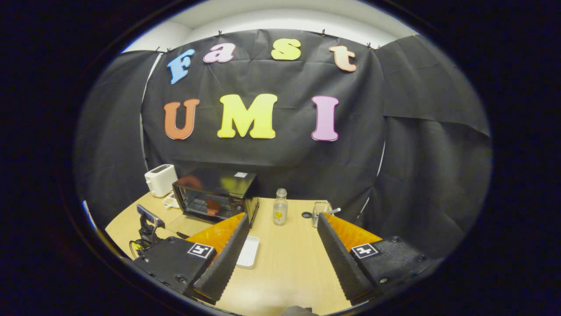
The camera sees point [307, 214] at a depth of 63 centimetres.
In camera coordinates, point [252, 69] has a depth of 69 centimetres.
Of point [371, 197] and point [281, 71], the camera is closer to point [281, 71].
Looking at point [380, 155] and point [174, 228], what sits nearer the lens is point [174, 228].
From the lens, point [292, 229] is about 53 centimetres away.
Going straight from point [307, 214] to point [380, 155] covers 69 centimetres.
